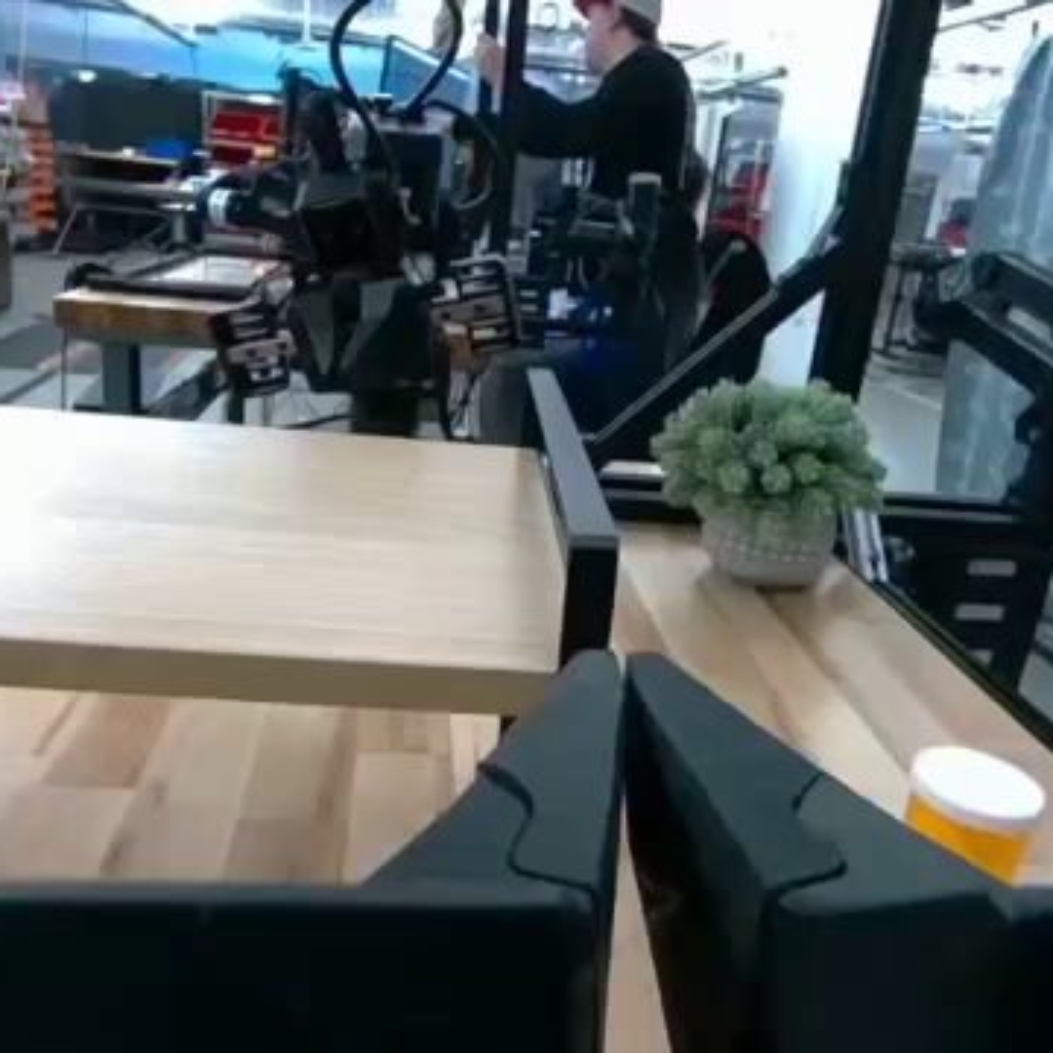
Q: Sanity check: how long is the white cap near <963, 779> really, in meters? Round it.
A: My estimate is 0.05 meters.
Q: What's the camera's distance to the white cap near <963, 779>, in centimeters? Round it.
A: About 37 centimeters.
